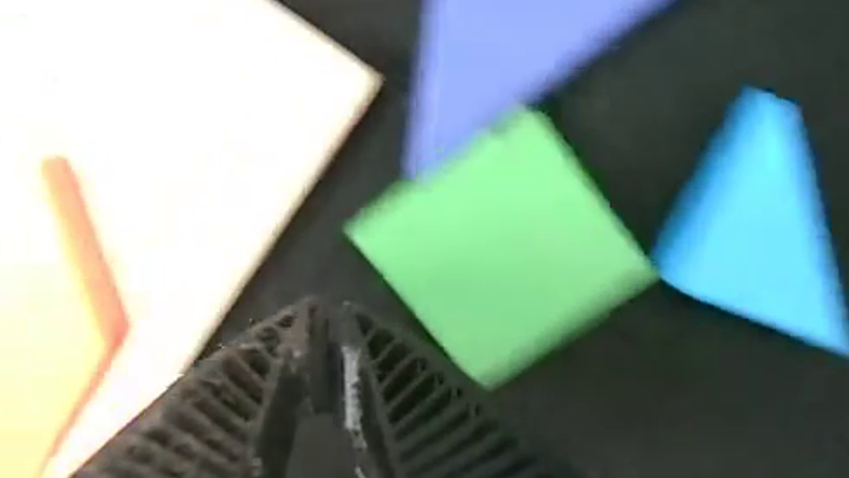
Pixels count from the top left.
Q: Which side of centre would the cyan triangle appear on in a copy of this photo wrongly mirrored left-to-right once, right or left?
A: left
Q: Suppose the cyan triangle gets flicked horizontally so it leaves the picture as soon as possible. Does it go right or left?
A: right
